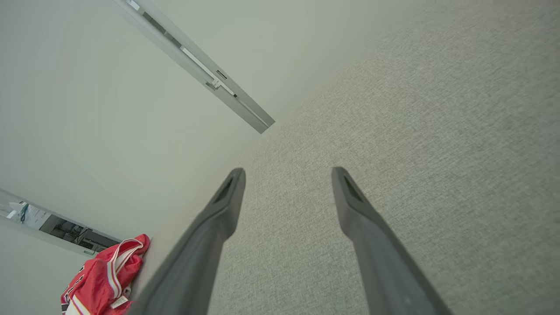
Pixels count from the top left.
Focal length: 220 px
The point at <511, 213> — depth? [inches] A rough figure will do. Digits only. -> 5
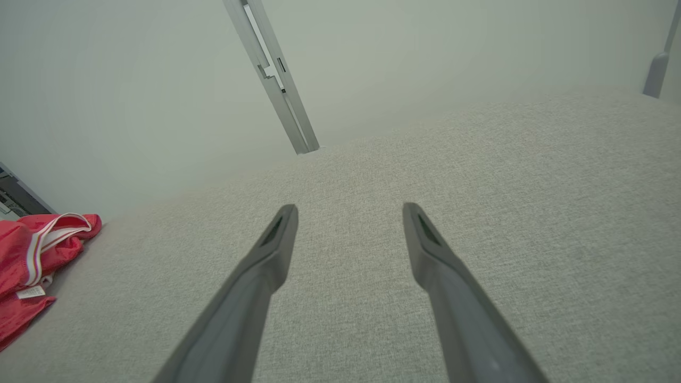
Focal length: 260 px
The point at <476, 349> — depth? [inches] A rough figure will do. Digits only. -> 2
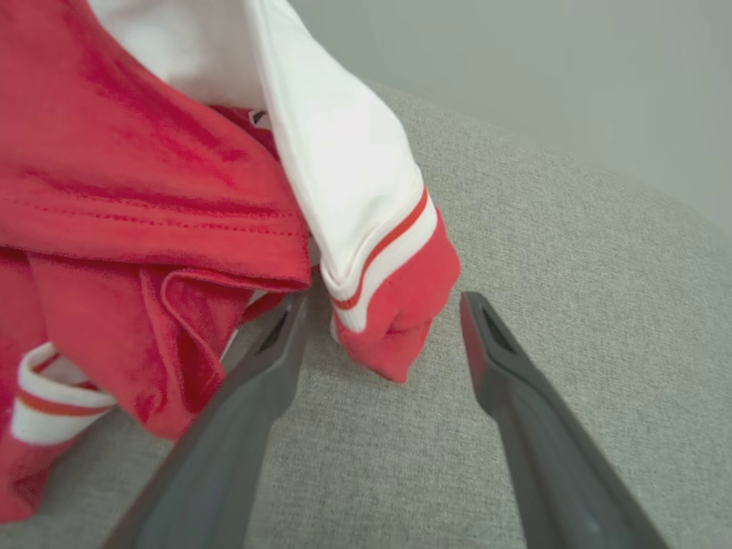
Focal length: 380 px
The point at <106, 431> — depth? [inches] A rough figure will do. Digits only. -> 5
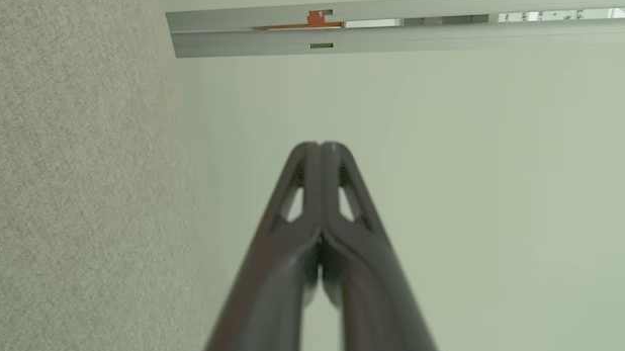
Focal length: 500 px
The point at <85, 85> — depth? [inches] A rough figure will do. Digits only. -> 11
